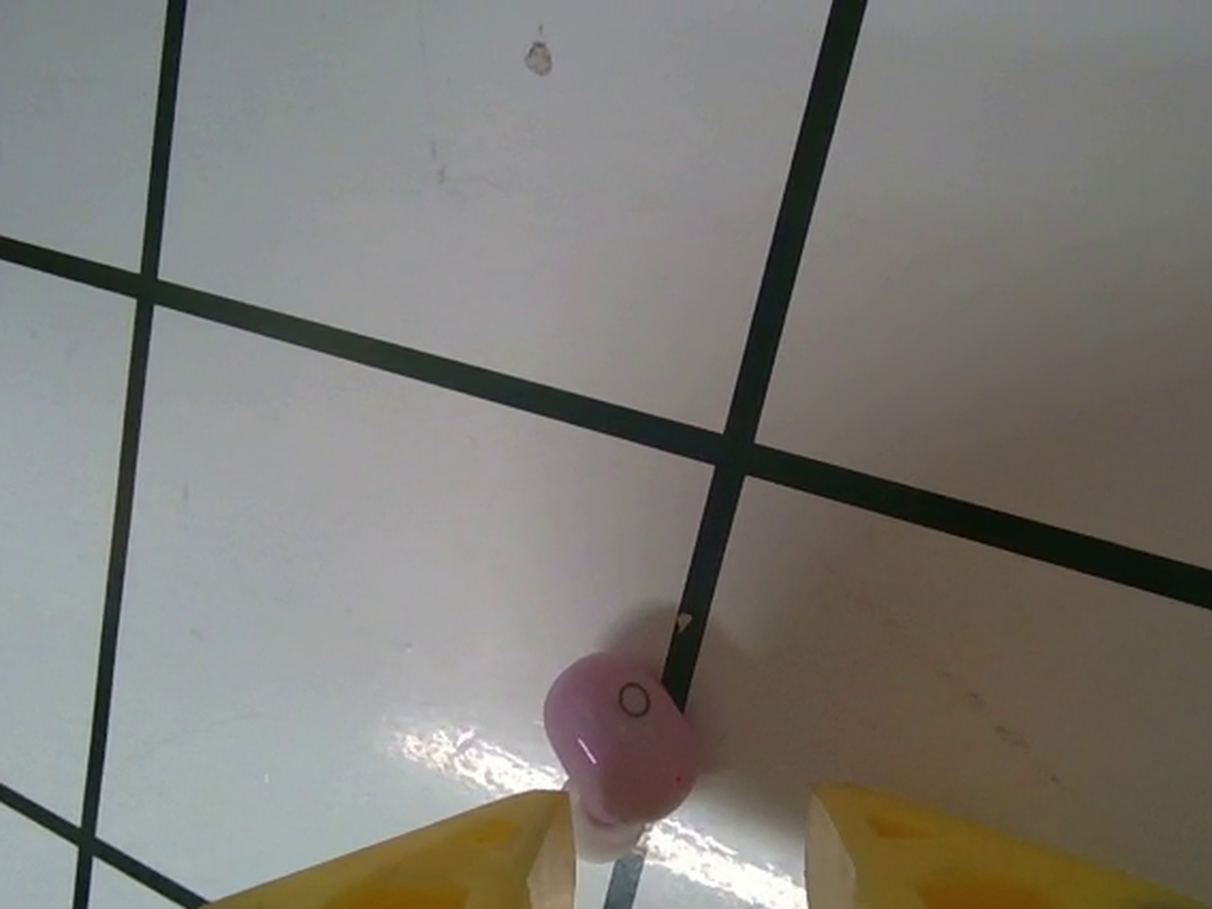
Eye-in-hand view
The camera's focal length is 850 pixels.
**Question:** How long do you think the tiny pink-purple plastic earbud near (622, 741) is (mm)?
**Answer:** about 21 millimeters

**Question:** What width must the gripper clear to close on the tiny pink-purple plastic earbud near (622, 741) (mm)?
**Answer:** about 15 millimeters

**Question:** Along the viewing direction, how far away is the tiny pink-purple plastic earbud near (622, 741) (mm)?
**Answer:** about 101 millimeters

